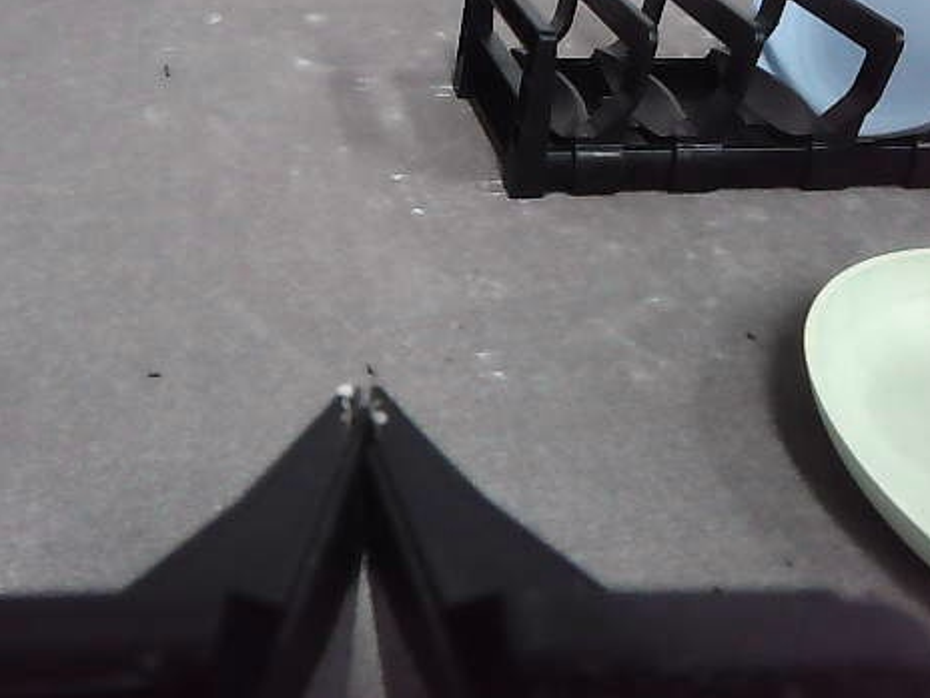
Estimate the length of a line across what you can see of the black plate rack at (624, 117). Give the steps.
True span ~ 20.6 cm
Edges: (455, 73), (890, 73)
Span in the image = 890 - 455 = 435 px
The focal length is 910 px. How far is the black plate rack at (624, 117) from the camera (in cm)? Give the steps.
Depth = focal length * true span / span in the image = 910 * 20.6 / 435 = 43.1 cm
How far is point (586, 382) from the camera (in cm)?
31.6
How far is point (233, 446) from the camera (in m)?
0.281
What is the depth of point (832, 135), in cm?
43.3
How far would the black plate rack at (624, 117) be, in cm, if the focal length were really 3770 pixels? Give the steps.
Depth = focal length * true span / span in the image = 3770 * 20.6 / 435 = 178.5 cm
